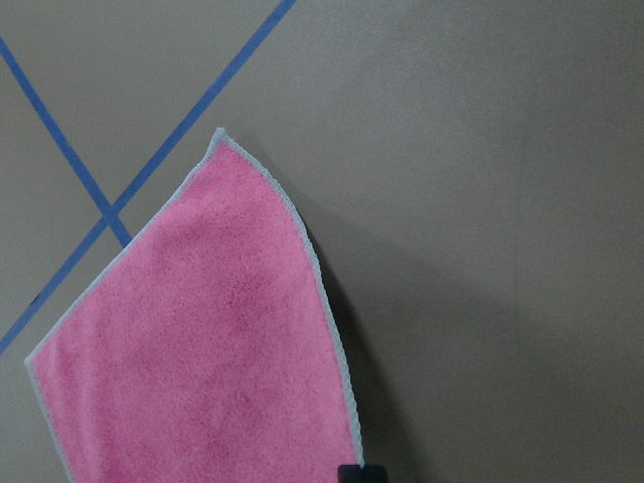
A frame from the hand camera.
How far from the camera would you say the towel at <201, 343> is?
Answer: 28.2 cm
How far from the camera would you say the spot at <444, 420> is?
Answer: 22.4 cm
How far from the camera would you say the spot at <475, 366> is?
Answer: 22.2 cm
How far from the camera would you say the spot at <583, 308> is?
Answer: 20.8 cm
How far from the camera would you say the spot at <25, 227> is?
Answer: 38.2 cm
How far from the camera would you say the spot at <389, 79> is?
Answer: 26.8 cm
